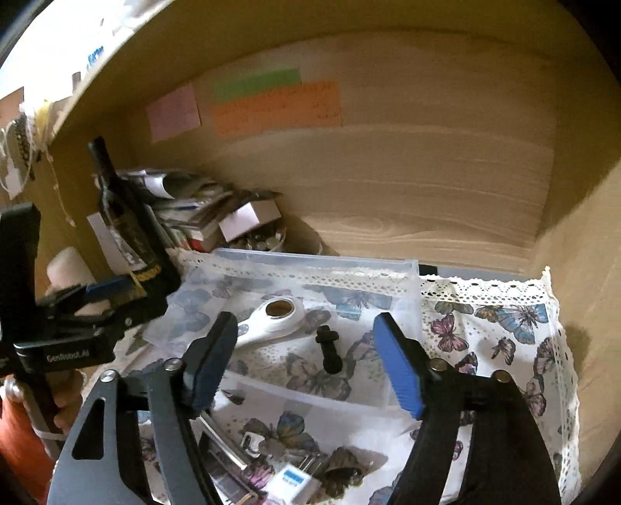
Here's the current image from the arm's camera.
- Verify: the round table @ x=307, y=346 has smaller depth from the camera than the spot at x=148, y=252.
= can't see any round table
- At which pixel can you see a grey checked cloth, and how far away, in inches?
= grey checked cloth not visible
- Locate a butterfly cloth and estimate the distance from the camera (inches).
= x=500, y=323, 8.5 inches
- Find a black bolt and give the pixel.
= x=328, y=349
